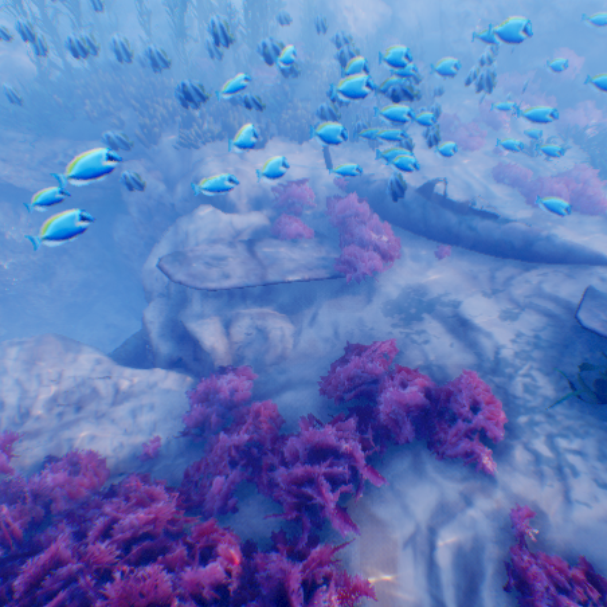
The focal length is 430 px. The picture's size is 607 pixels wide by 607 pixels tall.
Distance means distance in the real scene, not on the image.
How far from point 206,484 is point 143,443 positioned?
5.82 ft

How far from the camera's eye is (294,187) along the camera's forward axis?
39.7 ft

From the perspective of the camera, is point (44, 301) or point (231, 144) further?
point (44, 301)

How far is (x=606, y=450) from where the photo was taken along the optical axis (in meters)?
4.92

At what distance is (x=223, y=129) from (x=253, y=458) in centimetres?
1125

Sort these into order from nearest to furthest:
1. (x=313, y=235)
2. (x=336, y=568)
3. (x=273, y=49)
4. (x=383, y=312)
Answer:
(x=336, y=568) → (x=383, y=312) → (x=273, y=49) → (x=313, y=235)

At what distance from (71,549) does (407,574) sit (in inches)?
142

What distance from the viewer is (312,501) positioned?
5.15m

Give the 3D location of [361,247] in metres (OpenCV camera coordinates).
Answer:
(1.39, -1.26, 9.87)

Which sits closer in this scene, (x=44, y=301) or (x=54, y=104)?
(x=44, y=301)

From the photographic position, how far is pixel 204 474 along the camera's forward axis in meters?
6.11

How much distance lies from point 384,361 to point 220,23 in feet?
23.1

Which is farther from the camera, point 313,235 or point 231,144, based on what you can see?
point 313,235

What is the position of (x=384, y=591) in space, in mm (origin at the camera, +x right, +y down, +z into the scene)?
(872, 3061, 4341)

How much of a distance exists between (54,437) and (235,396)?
300cm

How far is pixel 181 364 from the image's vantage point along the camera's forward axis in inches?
384

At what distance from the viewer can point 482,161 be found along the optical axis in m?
14.5

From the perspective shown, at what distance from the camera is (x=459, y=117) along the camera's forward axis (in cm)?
1660

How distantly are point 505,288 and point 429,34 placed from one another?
19.0 m

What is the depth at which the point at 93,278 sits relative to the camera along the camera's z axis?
53.1 feet

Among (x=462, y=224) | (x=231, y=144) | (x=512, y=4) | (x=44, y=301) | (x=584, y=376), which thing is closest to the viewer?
(x=584, y=376)

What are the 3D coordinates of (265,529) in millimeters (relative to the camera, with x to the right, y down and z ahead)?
(-458, 2849, 5338)

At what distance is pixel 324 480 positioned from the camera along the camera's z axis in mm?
5097
